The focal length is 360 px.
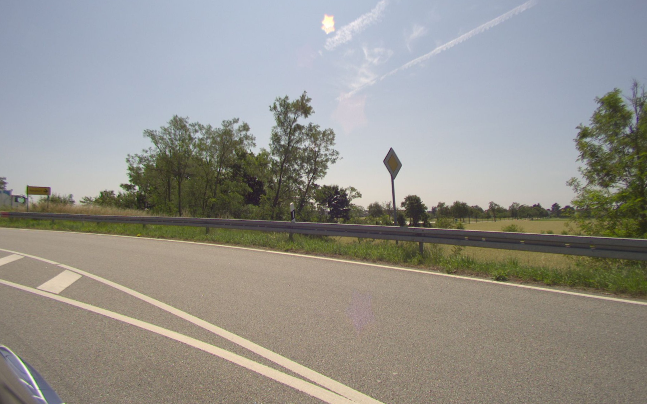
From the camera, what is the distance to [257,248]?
10.3 m

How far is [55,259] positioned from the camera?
898 centimetres

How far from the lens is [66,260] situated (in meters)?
8.78

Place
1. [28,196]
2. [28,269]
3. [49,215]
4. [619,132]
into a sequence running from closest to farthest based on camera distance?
[28,269], [619,132], [49,215], [28,196]

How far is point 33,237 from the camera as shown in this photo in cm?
1459

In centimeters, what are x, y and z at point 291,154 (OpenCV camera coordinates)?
(-158, -226, 1749)

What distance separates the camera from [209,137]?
2403 cm

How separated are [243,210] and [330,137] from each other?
5981 millimetres

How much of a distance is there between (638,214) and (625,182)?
3.68 metres

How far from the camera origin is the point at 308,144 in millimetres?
17418

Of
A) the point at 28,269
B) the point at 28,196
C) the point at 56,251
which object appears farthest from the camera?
the point at 28,196

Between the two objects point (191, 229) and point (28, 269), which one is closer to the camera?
point (28, 269)

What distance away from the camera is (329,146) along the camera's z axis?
17258 millimetres

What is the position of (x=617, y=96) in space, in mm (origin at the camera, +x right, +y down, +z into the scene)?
(9152, -3207, 11397)

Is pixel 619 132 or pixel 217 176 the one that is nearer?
pixel 619 132

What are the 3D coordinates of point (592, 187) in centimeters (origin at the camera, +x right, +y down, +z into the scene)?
(932, -51, 1270)

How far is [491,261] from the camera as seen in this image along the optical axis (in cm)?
688

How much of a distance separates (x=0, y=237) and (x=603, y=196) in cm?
2262

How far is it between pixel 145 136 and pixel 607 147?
23.9 meters

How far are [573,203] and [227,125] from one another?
16.5 m

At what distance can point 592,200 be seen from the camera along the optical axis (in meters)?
11.5

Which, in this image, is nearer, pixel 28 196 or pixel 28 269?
pixel 28 269

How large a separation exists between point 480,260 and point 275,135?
14229mm
